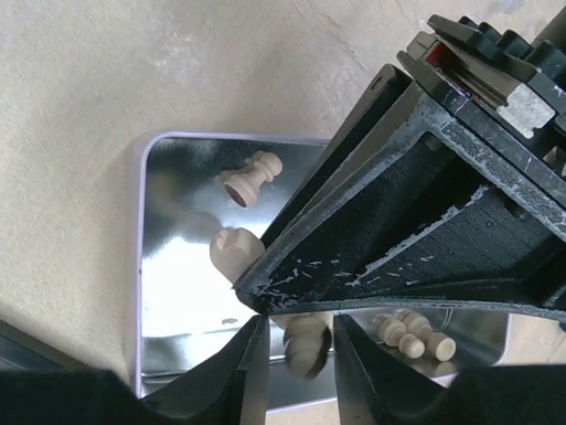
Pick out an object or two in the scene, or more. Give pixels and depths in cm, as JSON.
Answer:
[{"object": "shiny tin", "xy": [163, 256], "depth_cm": 22.4}, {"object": "pale turned-wood chessman", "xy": [305, 346], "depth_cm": 14.6}]

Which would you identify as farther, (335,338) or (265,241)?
(265,241)

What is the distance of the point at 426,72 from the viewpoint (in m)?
0.11

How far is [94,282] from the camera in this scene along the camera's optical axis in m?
0.22

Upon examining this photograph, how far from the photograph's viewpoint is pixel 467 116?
9.6cm

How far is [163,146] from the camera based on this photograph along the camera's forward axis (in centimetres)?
21.5

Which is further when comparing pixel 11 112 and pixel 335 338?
pixel 11 112

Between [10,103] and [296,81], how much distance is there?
124mm

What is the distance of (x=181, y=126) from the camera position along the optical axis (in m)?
0.22

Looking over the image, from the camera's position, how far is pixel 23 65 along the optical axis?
0.633ft

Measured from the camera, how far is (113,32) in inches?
7.98

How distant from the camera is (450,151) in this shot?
0.11m

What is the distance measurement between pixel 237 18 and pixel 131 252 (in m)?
0.12

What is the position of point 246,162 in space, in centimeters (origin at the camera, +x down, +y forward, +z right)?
(-2.4, 23.0, -1.7)

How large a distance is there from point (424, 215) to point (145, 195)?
0.450ft

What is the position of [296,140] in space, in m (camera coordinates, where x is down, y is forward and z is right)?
(-0.036, 0.239, 0.007)

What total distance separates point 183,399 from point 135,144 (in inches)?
6.19

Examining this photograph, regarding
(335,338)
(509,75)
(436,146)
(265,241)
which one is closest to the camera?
(509,75)
